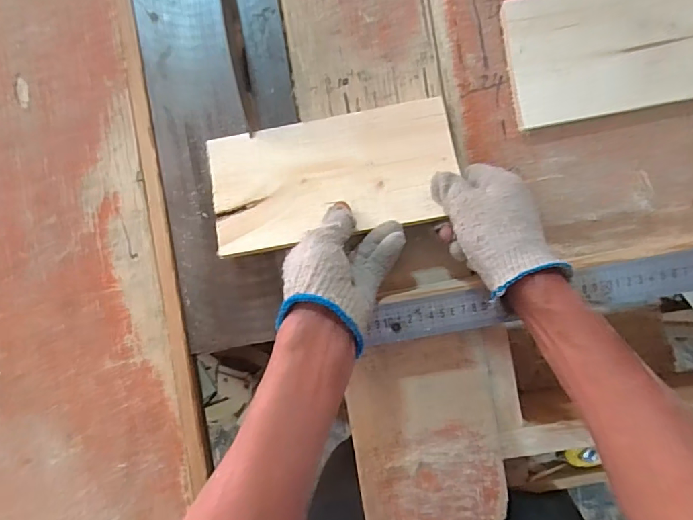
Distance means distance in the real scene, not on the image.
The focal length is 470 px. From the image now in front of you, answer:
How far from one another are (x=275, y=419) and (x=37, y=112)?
0.41 metres

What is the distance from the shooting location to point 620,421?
1.098 feet

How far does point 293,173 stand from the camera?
0.46 meters

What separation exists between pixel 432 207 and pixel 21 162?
428 millimetres

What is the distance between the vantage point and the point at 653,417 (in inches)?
12.69

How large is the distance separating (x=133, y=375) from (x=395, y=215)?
315mm

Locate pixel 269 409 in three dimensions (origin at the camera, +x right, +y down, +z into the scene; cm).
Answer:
(-5.5, 10.6, 33.0)

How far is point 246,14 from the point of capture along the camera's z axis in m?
0.48

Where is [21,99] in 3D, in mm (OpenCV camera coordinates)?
(-343, -169, 481)

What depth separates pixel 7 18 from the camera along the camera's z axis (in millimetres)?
477

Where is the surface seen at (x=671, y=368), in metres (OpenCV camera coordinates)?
(0.409, 0.137, 0.608)

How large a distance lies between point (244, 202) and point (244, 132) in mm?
76

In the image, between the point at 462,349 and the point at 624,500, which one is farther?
the point at 462,349

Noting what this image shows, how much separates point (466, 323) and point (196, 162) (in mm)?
316

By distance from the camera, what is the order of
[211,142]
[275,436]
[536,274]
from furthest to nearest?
1. [211,142]
2. [536,274]
3. [275,436]

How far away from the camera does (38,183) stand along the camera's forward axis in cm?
48.1

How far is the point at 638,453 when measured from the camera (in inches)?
12.78

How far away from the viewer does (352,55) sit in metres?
0.48

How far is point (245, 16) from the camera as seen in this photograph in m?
0.48

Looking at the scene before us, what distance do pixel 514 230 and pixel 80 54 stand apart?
1.526 feet

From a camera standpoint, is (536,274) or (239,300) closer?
(536,274)

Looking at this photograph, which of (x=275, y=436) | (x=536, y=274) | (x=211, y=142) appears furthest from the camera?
(x=211, y=142)

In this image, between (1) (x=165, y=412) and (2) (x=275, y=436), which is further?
(1) (x=165, y=412)
